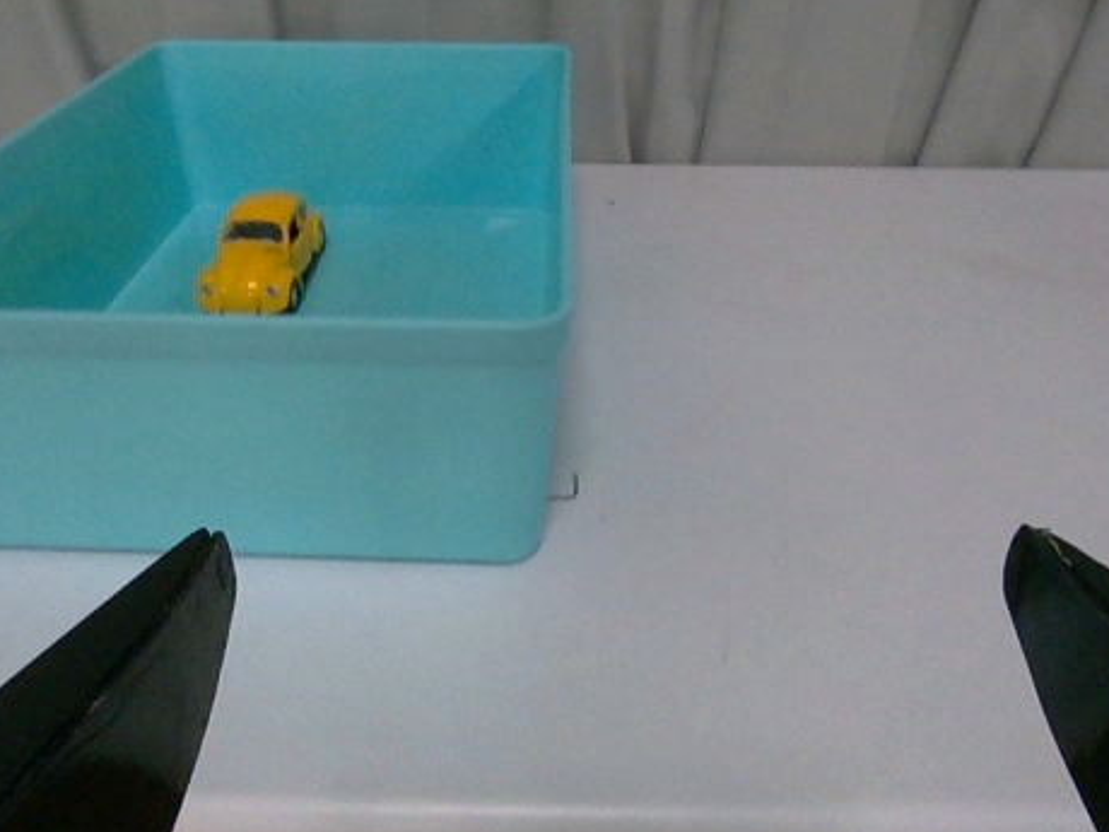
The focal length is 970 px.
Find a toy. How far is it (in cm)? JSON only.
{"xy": [273, 235], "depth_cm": 50.2}
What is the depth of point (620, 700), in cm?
30.2
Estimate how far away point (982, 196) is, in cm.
65.2
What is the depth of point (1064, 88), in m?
0.612
